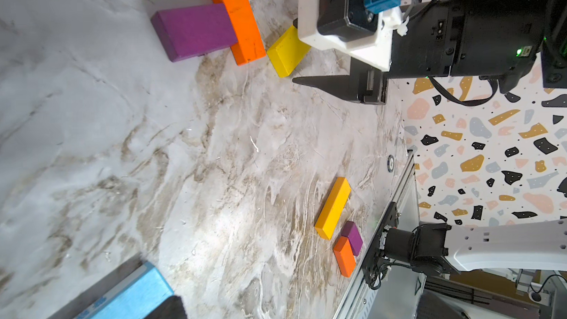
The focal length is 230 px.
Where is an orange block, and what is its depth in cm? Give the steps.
Position in the image: (344, 255)
Opposite edges: (338, 238), (351, 275)
Span in the image = sqrt((351 - 338)^2 + (275 - 238)^2) = 39 px
True span: about 6.7 cm
Distance = focal length * true span / span in the image = 230 * 6.7 / 39 = 39.5 cm
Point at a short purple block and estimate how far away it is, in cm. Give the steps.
Position in the image: (195, 31)
Opposite edges: (159, 38), (230, 20)
Span in the image = sqrt((230 - 159)^2 + (38 - 20)^2) = 73 px
True span: about 5.9 cm
Distance = focal length * true span / span in the image = 230 * 5.9 / 73 = 18.6 cm
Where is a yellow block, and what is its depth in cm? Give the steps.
Position in the image: (330, 215)
Opposite edges: (321, 236), (345, 178)
Span in the image = sqrt((345 - 321)^2 + (236 - 178)^2) = 63 px
True span: about 9.2 cm
Distance = focal length * true span / span in the image = 230 * 9.2 / 63 = 33.6 cm
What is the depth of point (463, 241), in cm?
42.0
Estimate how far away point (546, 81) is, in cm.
16.8
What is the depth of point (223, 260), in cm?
22.3
